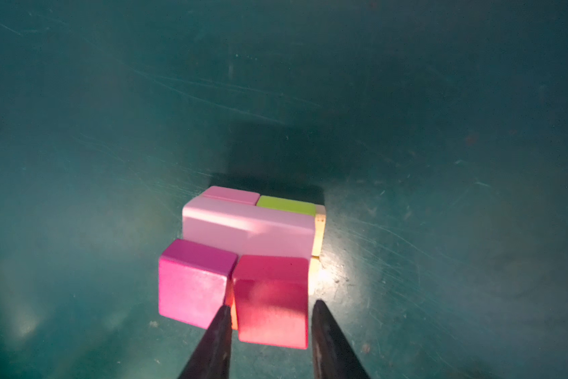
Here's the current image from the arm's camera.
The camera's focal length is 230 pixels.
the light pink bar seen at 248,228 camera depth (cm): 9.8
the magenta square seen at 194,281 camera depth (cm): 9.4
the red square seen at 270,301 camera depth (cm): 8.9
dist the magenta square seen at 194,281 to the red square seen at 270,301 (cm): 3.2
gripper opening for the magenta square seen at 194,281 (cm): 3.0
